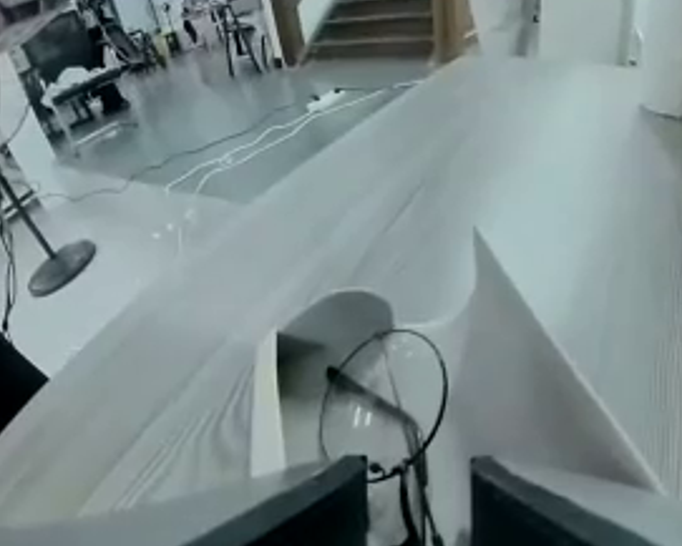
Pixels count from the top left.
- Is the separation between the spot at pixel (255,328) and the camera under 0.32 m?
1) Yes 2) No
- 1) Yes
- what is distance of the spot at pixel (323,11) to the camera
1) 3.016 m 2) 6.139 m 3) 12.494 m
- 1) 3.016 m
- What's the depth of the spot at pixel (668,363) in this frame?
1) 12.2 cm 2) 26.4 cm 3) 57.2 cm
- 1) 12.2 cm
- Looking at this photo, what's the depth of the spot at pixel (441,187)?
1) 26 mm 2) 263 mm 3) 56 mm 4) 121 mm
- 2) 263 mm
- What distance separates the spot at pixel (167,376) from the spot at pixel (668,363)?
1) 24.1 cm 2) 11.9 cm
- 1) 24.1 cm
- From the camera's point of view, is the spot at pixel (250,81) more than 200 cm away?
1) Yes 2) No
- 1) Yes
